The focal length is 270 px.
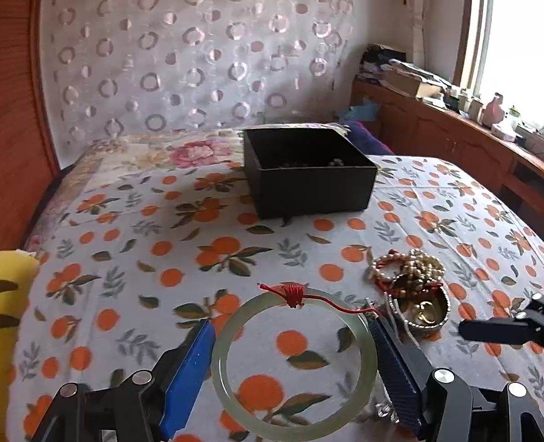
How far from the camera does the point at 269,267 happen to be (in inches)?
9.03

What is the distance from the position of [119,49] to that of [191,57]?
545 millimetres

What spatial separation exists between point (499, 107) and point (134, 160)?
1.921 m

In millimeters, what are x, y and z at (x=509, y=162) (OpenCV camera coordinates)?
(1128, -329, 928)

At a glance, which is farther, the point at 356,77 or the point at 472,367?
the point at 356,77

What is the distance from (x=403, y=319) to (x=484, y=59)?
2214 millimetres

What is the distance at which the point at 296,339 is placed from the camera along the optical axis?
0.175m

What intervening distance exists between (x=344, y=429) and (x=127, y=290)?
195mm

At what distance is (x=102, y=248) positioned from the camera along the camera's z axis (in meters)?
0.243

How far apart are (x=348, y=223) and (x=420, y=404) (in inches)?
9.22

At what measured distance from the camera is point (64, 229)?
0.879 feet

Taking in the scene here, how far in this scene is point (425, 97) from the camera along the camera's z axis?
4.836 ft

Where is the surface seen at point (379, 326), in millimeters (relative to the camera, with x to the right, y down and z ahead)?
(43, 42, 98)

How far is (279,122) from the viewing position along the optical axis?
212.6cm

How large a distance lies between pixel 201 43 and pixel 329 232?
1932 millimetres

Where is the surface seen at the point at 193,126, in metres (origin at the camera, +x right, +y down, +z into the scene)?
(-0.606, -0.728, 1.960)

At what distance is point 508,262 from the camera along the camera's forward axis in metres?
0.240

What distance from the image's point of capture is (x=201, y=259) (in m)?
0.235

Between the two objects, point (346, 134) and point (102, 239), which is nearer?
point (102, 239)

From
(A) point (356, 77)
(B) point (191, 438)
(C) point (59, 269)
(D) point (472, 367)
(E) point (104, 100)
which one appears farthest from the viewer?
(A) point (356, 77)

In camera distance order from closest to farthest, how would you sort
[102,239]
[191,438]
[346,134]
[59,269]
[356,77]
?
1. [191,438]
2. [59,269]
3. [102,239]
4. [346,134]
5. [356,77]

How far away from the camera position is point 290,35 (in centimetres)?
171.0
